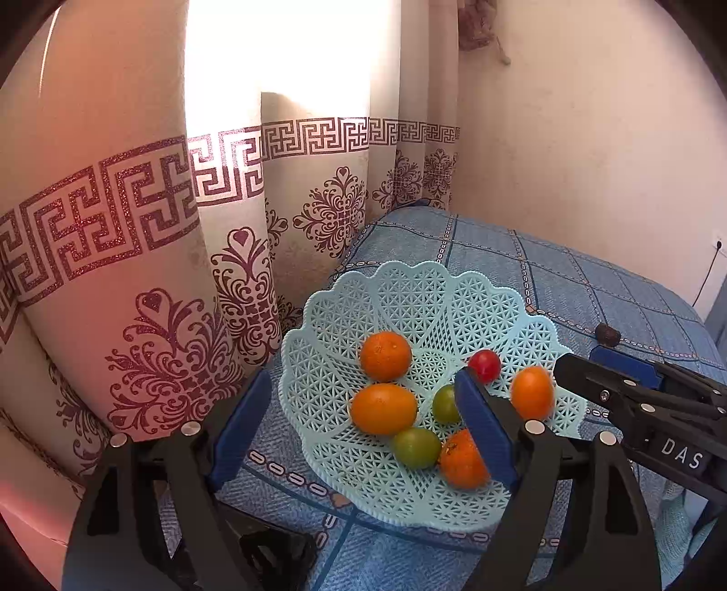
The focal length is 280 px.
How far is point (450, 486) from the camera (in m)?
0.136
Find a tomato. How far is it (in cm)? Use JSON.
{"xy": [485, 364], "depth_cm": 20.2}
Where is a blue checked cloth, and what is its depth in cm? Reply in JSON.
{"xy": [579, 290], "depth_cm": 32.8}
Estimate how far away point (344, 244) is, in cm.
41.2
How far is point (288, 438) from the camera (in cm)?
17.0
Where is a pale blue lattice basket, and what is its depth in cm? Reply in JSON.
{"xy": [448, 317], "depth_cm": 24.9}
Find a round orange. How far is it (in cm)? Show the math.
Position in the image: (385, 356)
Endpoints: (359, 356), (411, 356)
Apparent size = 411 - 359 = 52 px
Physical size ≈ 3.9 cm
Depth = focal length × physical size / apparent size = 280 × 3.9 / 52 = 21.0 cm
